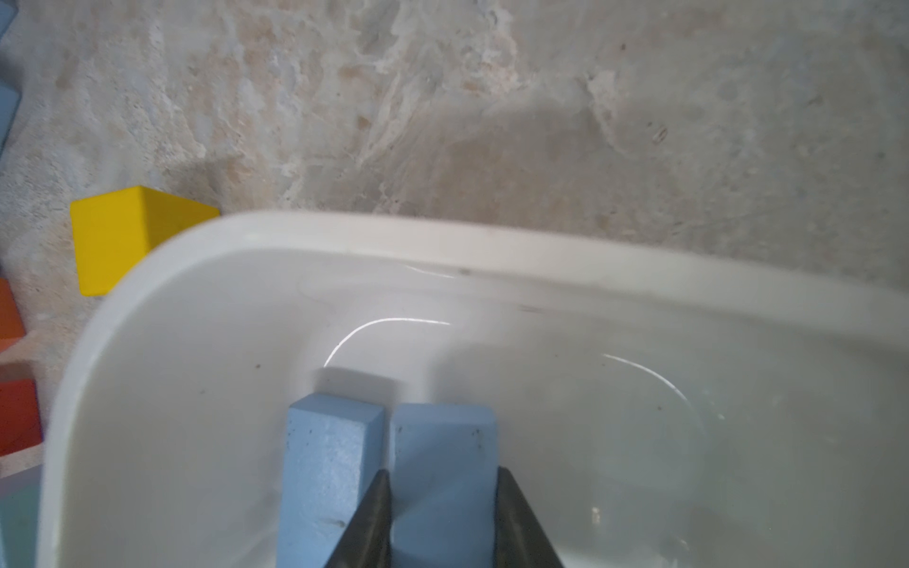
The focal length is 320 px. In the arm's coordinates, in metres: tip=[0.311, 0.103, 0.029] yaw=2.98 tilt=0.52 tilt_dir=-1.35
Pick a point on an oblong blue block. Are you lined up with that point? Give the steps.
Oblong blue block: pixel (442, 433)
Spot straight below the gripper: (442, 483)
Offset right in the picture ≈ 0.003 m
Offset up in the picture ≈ 0.019 m
Picture right, in the arm's axes = (cos(yaw), sin(yaw)) = (cos(2.98), sin(2.98)) = (-0.987, 0.161)
Picture up, in the arm's axes = (-sin(yaw), cos(yaw)) = (-0.161, -0.987)
Move = offset right * picture right + offset up * picture up = 0.003 * (-0.987, 0.161) + 0.019 * (-0.161, -0.987) = (-0.006, -0.018) m
Target = tip + move = (0.311, 0.103) + (-0.006, -0.018) = (0.305, 0.085) m
Distance to move = sqrt((-0.006)^2 + (-0.018)^2) = 0.019 m
Lined up (within 0.02 m)? 0.019 < 0.02, so yes
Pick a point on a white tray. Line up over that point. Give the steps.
White tray: pixel (442, 236)
Spot straight below the gripper: (442, 483)
Offset right in the picture ≈ 0.011 m
Offset up in the picture ≈ 0.058 m
Picture right, in the arm's axes = (cos(yaw), sin(yaw)) = (cos(2.98), sin(2.98)) = (-0.987, 0.161)
Picture up, in the arm's axes = (-sin(yaw), cos(yaw)) = (-0.161, -0.987)
Move = offset right * picture right + offset up * picture up = 0.011 * (-0.987, 0.161) + 0.058 * (-0.161, -0.987) = (-0.020, -0.055) m
Target = tip + move = (0.311, 0.103) + (-0.020, -0.055) = (0.291, 0.048) m
Distance to move = sqrt((-0.020)^2 + (-0.055)^2) = 0.059 m
Already lined up (within 0.02 m)? 0.059 >= 0.02, so no
